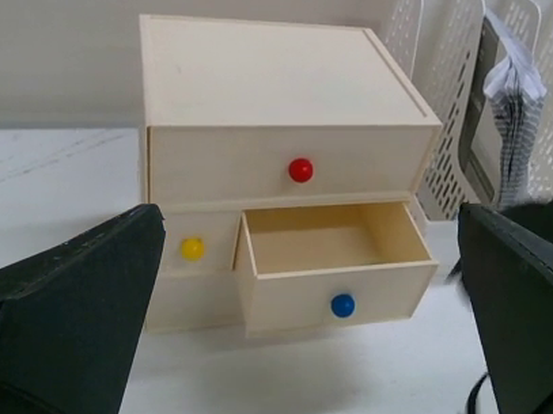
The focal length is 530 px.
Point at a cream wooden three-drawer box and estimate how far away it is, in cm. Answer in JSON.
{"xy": [288, 136], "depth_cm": 39.0}
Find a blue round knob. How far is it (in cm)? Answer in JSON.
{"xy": [343, 304], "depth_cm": 41.6}
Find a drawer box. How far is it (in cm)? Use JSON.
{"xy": [340, 274], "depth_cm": 40.0}
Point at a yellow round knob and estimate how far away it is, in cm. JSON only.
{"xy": [192, 247], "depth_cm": 42.6}
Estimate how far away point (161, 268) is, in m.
0.437
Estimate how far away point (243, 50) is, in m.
0.457
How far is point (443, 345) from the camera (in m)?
0.552
